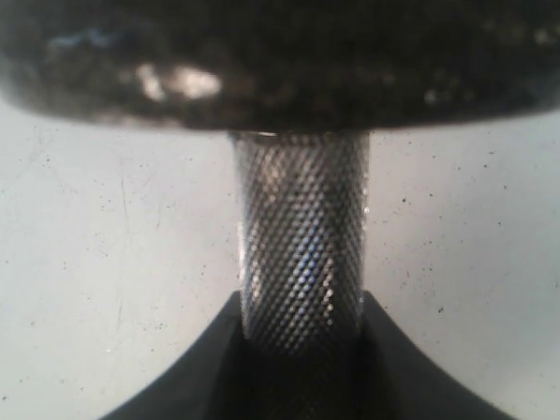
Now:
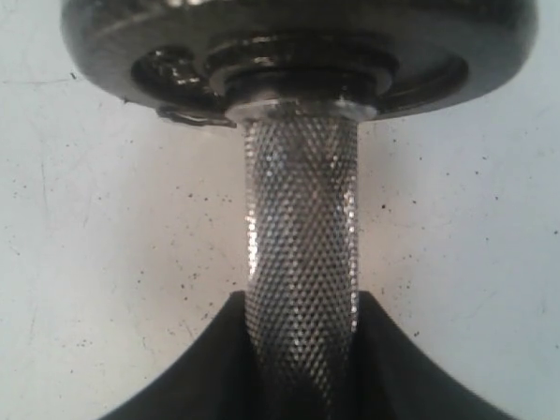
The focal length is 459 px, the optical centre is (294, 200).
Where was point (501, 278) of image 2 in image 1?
[515, 258]
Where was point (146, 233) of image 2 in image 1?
[206, 234]
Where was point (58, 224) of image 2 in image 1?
[136, 229]
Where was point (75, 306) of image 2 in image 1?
[152, 295]
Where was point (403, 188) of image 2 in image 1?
[420, 184]
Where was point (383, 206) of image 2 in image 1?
[403, 200]
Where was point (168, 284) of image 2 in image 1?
[225, 275]
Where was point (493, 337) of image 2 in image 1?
[511, 311]
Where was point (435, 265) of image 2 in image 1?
[454, 249]
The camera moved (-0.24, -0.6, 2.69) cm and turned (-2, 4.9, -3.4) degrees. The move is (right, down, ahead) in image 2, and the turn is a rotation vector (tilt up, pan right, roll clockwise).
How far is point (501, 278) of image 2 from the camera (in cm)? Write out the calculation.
In image 1: (515, 258)
Lens distortion: small
Without the rotation = (515, 258) rotated by (2, -4.9, 3.4) degrees = (465, 251)
Shift in x = 465 - 501 = -36 px
Pixels from centre = 465 - 294 = 171 px
Depth = (focal length * move right - pixels from centre * move ahead) / shift = (459 * (-0.24) - 171 * 2.69) / (-36) = (-110.16 - 459.99) / (-36) = -570.15 / (-36) = 15.8 cm
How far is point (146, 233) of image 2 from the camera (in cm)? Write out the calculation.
In image 1: (206, 234)
Lens distortion: small
Without the rotation = (206, 234) rotated by (2, -4.9, 3.4) degrees = (163, 212)
Shift in y = 212 - 233 = -21 px
Pixels from centre = 212 - 200 = 12 px
Depth = (focal length * move down - pixels from centre * move ahead) / shift = (459 * (-0.6) - 12 * 2.69) / (-21) = (-275.4 - 32.28) / (-21) = -307.68 / (-21) = 14.7 cm
